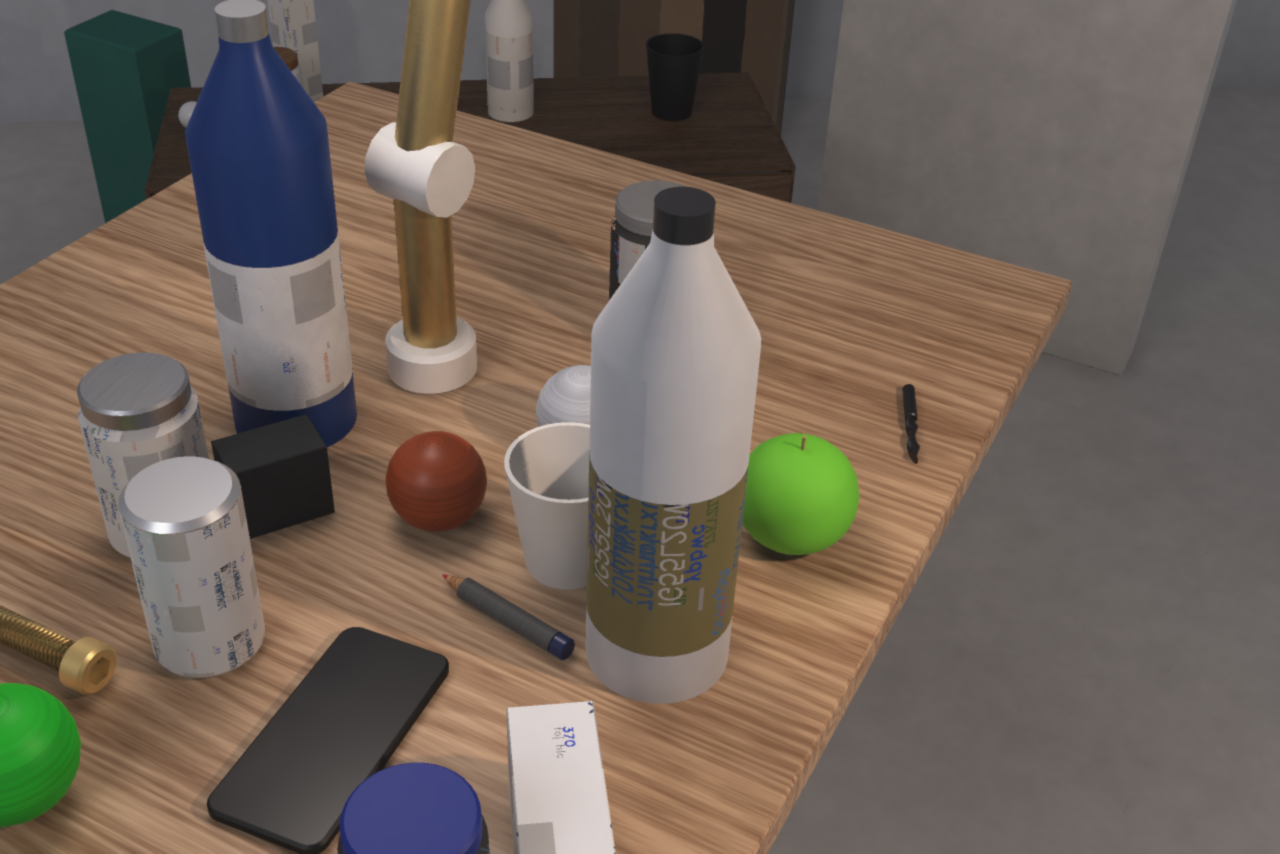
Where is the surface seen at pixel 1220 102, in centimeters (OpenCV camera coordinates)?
(147.0, -82.2, 364.3)

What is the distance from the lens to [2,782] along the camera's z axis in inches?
28.53

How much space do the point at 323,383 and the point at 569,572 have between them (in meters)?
0.23

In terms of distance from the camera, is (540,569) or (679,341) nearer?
(679,341)

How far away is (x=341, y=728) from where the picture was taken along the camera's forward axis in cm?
81.8

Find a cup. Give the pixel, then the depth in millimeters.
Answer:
(551, 520), 878 millimeters

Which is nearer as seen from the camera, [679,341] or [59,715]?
[679,341]

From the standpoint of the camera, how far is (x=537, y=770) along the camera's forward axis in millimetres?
726

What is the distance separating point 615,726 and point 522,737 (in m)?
0.11

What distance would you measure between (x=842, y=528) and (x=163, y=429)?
42.9 centimetres

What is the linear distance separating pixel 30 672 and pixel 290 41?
1.36 metres

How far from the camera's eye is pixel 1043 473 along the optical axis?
7.949ft

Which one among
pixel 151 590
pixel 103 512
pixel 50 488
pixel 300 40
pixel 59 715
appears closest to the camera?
pixel 59 715

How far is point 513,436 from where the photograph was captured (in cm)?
105.0

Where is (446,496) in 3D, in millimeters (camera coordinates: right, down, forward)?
(-124, 45, 924)

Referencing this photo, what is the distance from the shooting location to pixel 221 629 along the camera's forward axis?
832 mm

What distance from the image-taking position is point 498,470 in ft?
3.34

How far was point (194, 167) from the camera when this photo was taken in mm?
905

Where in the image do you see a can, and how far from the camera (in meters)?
(193, 565), 0.797 meters
